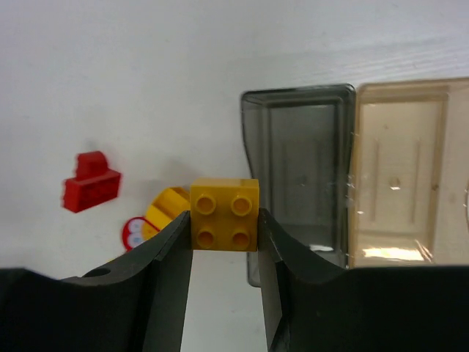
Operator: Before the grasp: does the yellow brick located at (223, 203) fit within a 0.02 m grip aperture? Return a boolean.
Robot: false
